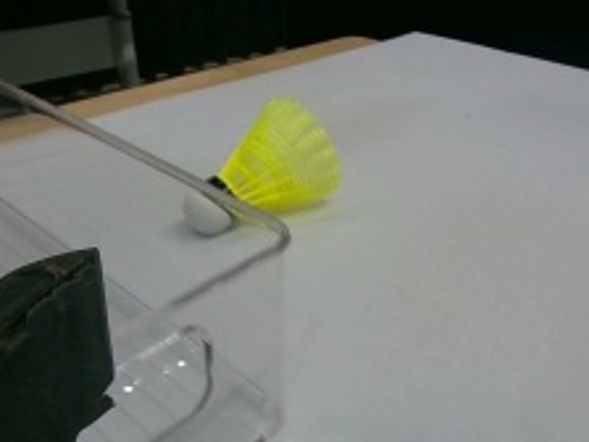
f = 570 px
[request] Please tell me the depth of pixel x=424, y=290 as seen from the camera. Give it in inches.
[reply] Approximately 10.7 in.
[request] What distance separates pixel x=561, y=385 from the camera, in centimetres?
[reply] Roughly 21.7 cm from the viewpoint.
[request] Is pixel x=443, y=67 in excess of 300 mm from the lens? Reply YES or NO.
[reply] YES.
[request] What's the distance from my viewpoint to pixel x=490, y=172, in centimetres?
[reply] Close to 38.6 cm.
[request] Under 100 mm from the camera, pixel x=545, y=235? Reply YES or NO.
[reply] NO.
